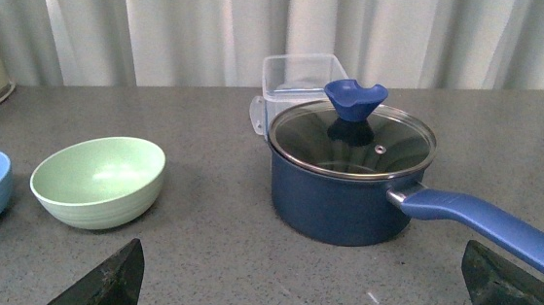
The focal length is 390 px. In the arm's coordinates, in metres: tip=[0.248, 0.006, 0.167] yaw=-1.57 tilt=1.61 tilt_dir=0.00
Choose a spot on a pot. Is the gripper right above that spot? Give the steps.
Pot: at (336, 183)
Where the gripper would land: below the picture
Offset right in the picture ≈ 0.050 m
Offset up in the picture ≈ 0.210 m
Picture right, in the arm's axes = (cos(yaw), sin(yaw)) = (cos(-1.57), sin(-1.57)) = (0.001, -1.000)
Picture up, in the arm's axes = (-sin(yaw), cos(yaw)) = (1.000, 0.001)
Move = offset right * picture right + offset up * picture up = 0.050 * (0.001, -1.000) + 0.210 * (1.000, 0.001) = (0.210, -0.050) m
Goal = tip + move = (0.248, 0.006) + (0.210, -0.050) = (0.458, -0.044) m
Distance to move = sqrt(0.210^2 + (-0.050)^2) = 0.216 m
Lined up (within 0.02 m)? 0.216 >= 0.02, so no
